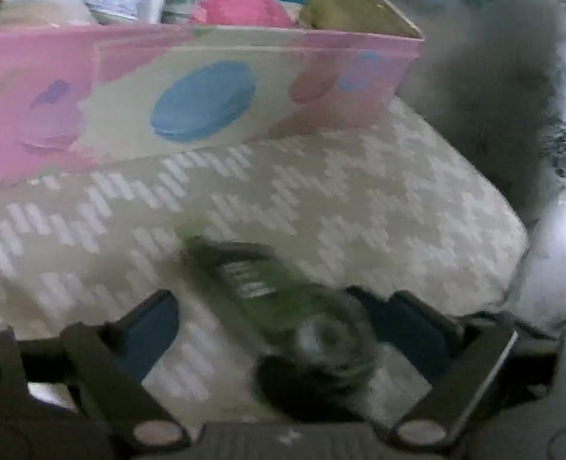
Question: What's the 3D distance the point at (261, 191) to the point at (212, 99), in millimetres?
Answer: 50

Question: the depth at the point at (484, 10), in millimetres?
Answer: 373

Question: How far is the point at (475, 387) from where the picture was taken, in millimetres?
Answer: 68

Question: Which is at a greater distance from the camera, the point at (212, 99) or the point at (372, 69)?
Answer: point at (372, 69)

